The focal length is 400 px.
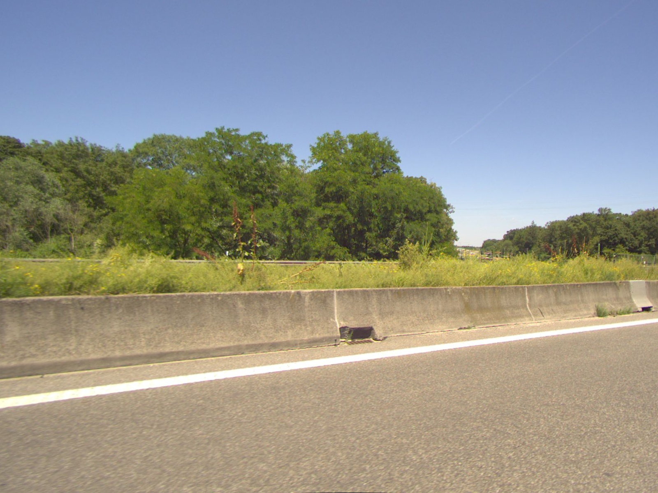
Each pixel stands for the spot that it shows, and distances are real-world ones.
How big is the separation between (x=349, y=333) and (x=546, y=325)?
15.0 ft

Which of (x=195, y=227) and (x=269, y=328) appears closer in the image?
(x=269, y=328)

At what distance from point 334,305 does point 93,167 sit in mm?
62514

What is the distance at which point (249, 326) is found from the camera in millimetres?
6430

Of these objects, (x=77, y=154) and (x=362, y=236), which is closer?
(x=362, y=236)

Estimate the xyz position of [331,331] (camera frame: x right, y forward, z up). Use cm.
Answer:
(5, 693, -140)

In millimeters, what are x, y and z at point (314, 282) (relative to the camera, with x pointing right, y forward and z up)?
(-301, 8893, -749)

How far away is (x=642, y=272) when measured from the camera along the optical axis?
12.7 meters

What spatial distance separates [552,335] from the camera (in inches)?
301

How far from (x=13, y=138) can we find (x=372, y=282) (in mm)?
65952

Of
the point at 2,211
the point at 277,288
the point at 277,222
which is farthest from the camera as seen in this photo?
the point at 2,211

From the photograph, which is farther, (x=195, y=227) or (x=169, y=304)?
(x=195, y=227)

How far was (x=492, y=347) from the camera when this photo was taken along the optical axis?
261 inches

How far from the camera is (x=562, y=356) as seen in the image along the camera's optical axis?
603 cm

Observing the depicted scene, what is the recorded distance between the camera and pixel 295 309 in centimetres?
683

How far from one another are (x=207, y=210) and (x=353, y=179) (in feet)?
48.2

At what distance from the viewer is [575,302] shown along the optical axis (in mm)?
10258

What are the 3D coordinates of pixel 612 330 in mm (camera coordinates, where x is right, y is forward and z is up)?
(6130, 8406, -1752)

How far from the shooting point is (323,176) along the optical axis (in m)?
43.0

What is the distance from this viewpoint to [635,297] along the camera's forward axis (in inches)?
456

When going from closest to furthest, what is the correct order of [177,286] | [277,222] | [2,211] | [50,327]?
[50,327], [177,286], [277,222], [2,211]

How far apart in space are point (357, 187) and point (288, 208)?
7726mm

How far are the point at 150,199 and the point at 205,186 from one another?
13.7 feet
